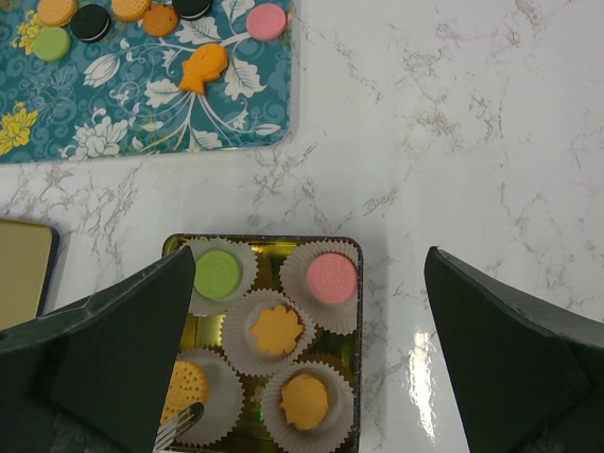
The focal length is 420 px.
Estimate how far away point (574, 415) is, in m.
0.066
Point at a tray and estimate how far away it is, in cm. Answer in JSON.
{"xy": [109, 100], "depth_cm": 46.1}
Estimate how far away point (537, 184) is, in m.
0.373
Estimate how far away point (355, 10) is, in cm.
44.6
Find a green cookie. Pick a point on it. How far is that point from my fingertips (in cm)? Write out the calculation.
Where the fingertips would meet: at (306, 260), depth ≈ 14.9 cm
Green cookie: at (219, 271), depth ≈ 38.3 cm
Ahead = object depth - fingertip depth = 38.3 - 14.9 = 23.4 cm
Right of the fingertips ≈ -8.4 cm
Down from the fingertips ≈ 4.2 cm
Distance = √(ahead² + right² + down²) = √(23.4² + (-8.4)² + 4.2²) = 25.2 cm
